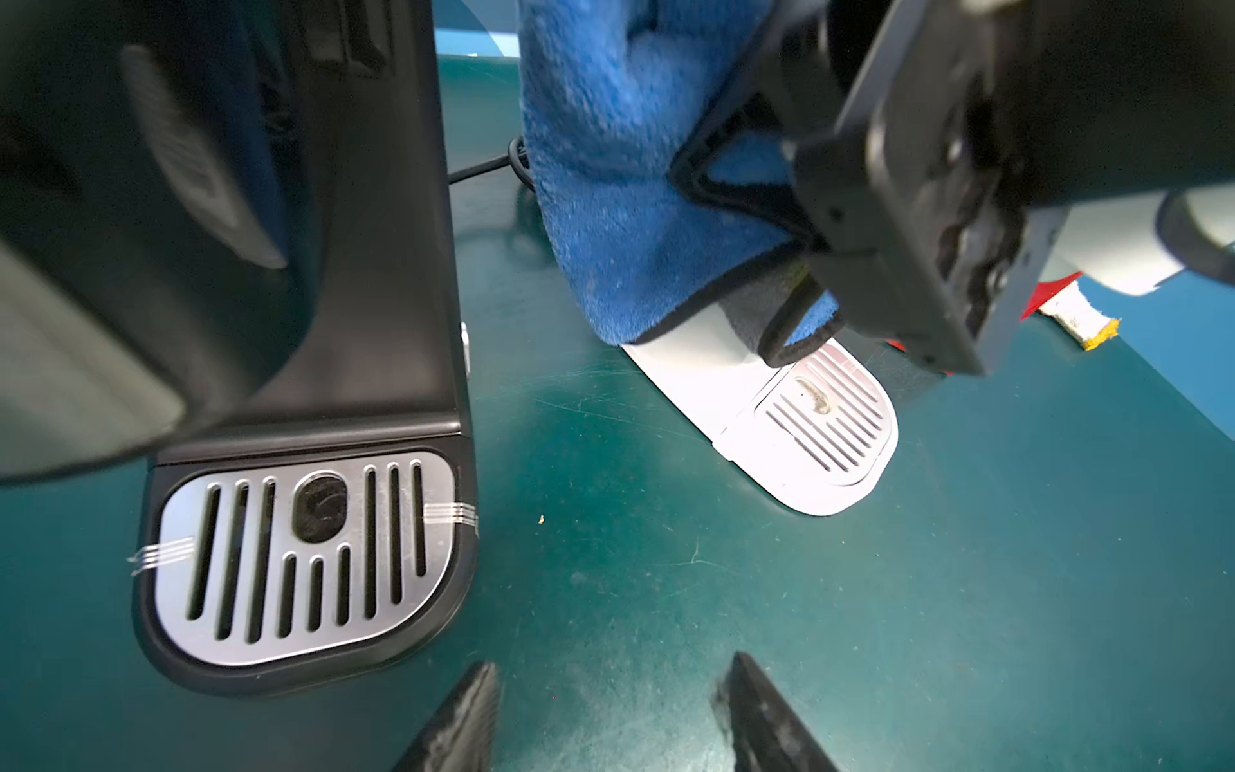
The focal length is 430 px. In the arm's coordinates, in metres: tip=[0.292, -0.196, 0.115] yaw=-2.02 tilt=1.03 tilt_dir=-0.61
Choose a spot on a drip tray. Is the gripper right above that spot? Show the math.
Drip tray: at (293, 564)
Going straight down, the gripper lands at: (550, 656)
Error right in the image ≈ -0.101 m
Error up in the image ≈ 0.027 m
Image right, in the arm's axes = (cos(yaw), sin(yaw)) = (cos(-2.02), sin(-2.02)) = (-0.434, -0.901)
Image up, in the arm's axes = (-sin(yaw), cos(yaw)) = (0.901, -0.434)
Move = error right × image right + error up × image up = -0.101 × (-0.434, -0.901) + 0.027 × (0.901, -0.434) = (0.068, 0.079) m
Goal = tip + move = (0.292, -0.196) + (0.068, 0.079) = (0.360, -0.117) m
Length of the move = √(0.068² + 0.079²) = 0.104 m
Lined up (within 0.02 m)? 0.104 ≥ 0.02, so no
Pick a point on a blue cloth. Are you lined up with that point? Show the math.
Blue cloth: at (624, 65)
Going straight down, the gripper lands at: (550, 656)
Error right in the image ≈ -0.012 m (measured in the arm's xy plane; from this camera angle, the point appears right of the landing spot)
Error up in the image ≈ 0.097 m
Image right, in the arm's axes = (cos(yaw), sin(yaw)) = (cos(-2.02), sin(-2.02)) = (-0.434, -0.901)
Image up, in the arm's axes = (-sin(yaw), cos(yaw)) = (0.901, -0.434)
Move = error right × image right + error up × image up = -0.012 × (-0.434, -0.901) + 0.097 × (0.901, -0.434) = (0.093, -0.031) m
Goal = tip + move = (0.292, -0.196) + (0.093, -0.031) = (0.385, -0.227) m
Length of the move = √(0.093² + (-0.031)²) = 0.098 m
Lined up (within 0.02 m)? 0.098 ≥ 0.02, so no
